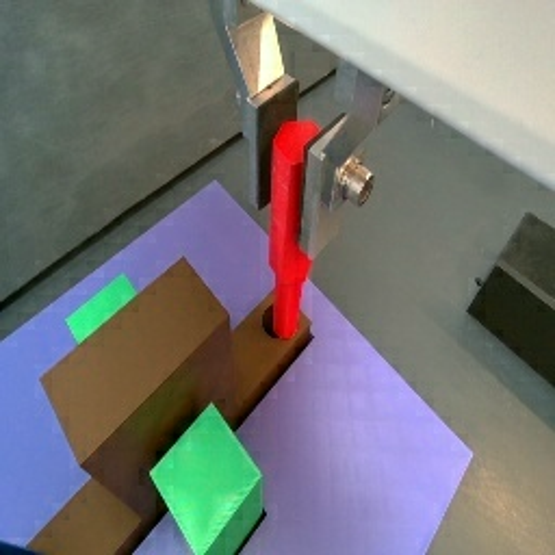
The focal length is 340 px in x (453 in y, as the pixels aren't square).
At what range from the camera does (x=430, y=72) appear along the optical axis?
6.0 cm

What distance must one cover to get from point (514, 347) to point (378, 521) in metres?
0.186

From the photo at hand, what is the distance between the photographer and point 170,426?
0.435 ft

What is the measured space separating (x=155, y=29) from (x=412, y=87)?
0.346 metres

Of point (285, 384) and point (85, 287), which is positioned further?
point (85, 287)

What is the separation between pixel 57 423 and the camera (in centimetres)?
18.5

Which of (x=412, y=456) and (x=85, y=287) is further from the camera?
(x=85, y=287)

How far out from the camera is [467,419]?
250 millimetres

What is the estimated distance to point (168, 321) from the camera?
0.127 m

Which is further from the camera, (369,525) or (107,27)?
(107,27)

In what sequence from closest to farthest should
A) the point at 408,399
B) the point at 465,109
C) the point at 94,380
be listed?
the point at 465,109 < the point at 94,380 < the point at 408,399

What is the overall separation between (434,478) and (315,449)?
0.209ft

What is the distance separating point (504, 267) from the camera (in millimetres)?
254

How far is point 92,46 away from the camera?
0.306m

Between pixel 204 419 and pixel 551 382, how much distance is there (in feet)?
0.913

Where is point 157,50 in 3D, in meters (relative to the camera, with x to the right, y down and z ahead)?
(-0.114, -0.172, 0.337)

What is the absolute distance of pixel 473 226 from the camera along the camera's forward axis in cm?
34.3

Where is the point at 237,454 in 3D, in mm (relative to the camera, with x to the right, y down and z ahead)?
(-13, 49, 127)

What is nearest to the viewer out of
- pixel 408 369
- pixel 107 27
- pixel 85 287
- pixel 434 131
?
pixel 85 287

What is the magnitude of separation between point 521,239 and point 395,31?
1.035 feet

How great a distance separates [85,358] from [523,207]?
0.420 metres

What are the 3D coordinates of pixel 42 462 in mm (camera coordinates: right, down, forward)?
(-120, 72, 176)

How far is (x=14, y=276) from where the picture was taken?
28.3 centimetres
